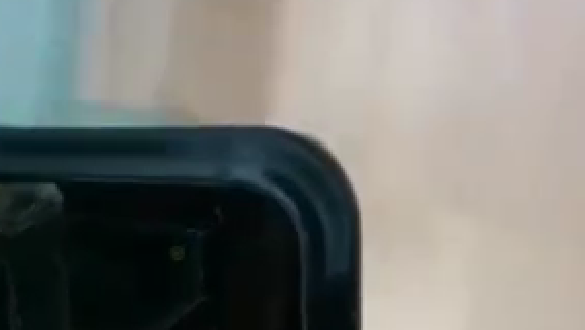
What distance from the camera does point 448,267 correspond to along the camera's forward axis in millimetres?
285

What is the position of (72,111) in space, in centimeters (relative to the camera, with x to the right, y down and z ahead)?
(-10.7, -2.6, 31.9)

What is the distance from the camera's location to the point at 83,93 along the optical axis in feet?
1.043

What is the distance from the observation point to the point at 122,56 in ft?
1.027

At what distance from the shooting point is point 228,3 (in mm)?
302

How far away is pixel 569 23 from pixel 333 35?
9.2 centimetres

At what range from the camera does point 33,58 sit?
0.323m

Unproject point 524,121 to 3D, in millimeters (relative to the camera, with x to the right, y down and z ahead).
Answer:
(92, -16, 279)

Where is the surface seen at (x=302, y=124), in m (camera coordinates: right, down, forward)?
(0.004, -0.017, 0.296)

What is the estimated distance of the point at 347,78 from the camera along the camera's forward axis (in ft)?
0.959

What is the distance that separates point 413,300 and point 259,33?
13.4 cm

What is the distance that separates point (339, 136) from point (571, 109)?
0.301 feet

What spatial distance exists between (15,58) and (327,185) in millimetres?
294

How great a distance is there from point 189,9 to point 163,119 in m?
0.051

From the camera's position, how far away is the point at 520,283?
0.917 ft

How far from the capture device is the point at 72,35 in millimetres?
318

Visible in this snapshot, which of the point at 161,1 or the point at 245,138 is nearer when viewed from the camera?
the point at 245,138

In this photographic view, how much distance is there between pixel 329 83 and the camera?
0.964 ft

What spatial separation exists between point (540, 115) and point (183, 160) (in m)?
0.232
